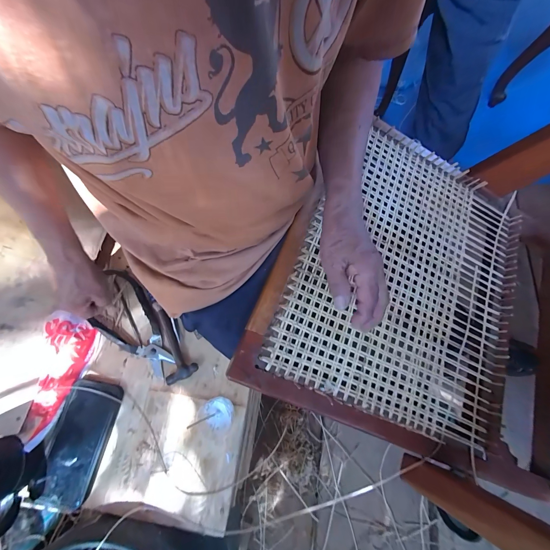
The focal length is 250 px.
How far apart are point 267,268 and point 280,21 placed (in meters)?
0.247

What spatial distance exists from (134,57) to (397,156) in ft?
1.479

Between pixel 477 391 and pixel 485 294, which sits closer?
pixel 477 391

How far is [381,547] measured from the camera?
570 mm

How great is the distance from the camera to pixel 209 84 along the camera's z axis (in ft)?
0.533

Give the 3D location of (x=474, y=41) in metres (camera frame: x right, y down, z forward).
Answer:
(0.416, -0.485, 0.522)

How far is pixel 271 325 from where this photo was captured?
0.331 metres

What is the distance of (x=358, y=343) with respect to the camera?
364 mm

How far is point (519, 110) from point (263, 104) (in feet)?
5.269

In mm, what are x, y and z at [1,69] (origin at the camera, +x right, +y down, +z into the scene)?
(-145, -109, 131)

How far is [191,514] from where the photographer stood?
35.5 cm

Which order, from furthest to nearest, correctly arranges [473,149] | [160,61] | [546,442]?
1. [473,149]
2. [546,442]
3. [160,61]

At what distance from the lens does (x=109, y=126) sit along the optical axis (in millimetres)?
158

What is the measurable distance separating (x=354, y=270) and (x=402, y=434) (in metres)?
0.258

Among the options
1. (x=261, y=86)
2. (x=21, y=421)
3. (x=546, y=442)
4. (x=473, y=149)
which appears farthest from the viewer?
(x=473, y=149)

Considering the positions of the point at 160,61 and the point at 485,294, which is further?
the point at 485,294

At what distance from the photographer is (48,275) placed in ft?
1.293

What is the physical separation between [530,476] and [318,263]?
486 mm

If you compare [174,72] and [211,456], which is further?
[211,456]

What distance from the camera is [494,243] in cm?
49.3

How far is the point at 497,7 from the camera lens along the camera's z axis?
0.477 metres

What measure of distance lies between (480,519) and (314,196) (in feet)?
1.466

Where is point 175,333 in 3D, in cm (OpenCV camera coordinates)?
(-17.2, 10.1, 42.9)
